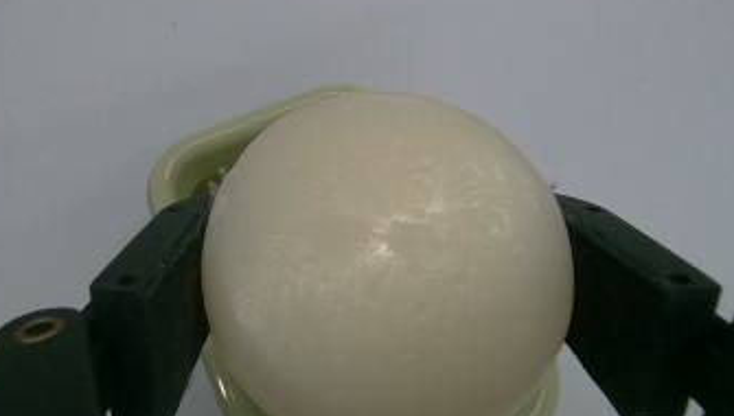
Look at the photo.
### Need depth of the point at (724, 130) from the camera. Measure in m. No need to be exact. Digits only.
0.21

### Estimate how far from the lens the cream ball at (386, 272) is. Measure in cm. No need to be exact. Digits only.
7

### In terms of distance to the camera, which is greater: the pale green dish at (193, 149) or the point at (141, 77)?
point at (141, 77)

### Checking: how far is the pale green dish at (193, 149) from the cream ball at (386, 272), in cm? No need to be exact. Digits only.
10

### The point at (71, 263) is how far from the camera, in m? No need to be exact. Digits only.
0.16

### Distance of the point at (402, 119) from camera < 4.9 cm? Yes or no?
No

